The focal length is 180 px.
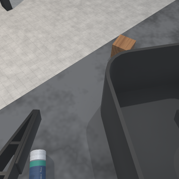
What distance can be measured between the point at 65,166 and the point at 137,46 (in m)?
0.202

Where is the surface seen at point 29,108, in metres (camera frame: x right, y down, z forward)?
(-0.073, 0.023, 0.218)

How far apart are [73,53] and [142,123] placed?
1.083 m

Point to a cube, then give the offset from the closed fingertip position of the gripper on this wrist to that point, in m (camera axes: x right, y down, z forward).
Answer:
(122, 44), offset (0.033, -0.078, 0.127)

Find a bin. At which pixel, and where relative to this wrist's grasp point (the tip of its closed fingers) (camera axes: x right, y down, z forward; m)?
[154, 107], offset (0.068, 0.006, 0.099)

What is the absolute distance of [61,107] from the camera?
0.219 meters

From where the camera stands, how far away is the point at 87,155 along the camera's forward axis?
0.616 feet

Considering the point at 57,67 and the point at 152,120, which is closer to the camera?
the point at 152,120

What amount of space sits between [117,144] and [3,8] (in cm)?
171.7

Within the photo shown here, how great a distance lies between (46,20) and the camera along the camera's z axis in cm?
142.6

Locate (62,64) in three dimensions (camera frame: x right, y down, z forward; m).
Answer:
(-0.181, -0.167, 1.177)

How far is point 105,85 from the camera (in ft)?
0.533

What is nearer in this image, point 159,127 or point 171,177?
point 171,177

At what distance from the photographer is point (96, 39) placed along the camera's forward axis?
131.0cm

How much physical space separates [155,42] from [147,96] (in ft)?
0.353

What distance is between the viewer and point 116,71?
0.604 feet

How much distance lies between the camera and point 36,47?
49.51 inches

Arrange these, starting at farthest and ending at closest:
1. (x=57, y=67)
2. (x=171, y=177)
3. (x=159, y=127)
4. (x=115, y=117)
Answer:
1. (x=57, y=67)
2. (x=159, y=127)
3. (x=171, y=177)
4. (x=115, y=117)

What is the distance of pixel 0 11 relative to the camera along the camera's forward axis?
1487mm
